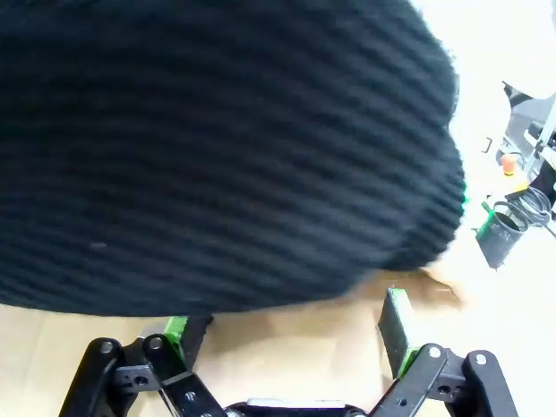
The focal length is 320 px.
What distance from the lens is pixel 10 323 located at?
21.5 cm

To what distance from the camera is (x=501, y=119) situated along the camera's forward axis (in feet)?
1.536

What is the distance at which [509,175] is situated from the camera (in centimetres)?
61.9

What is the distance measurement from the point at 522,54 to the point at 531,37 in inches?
1.40

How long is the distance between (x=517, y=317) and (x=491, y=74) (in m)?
0.409

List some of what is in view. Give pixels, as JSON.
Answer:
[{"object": "black sleeve", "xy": [217, 147]}]

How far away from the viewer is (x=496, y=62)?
0.422m

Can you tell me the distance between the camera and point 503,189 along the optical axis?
0.570m

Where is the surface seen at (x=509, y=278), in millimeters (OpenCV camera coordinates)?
(418, 125, 471)

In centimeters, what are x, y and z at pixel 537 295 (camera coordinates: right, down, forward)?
(47.0, 15.5, 43.6)

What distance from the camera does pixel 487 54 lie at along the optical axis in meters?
0.427

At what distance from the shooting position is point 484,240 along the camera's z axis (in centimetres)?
49.7

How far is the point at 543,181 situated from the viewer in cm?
67.8
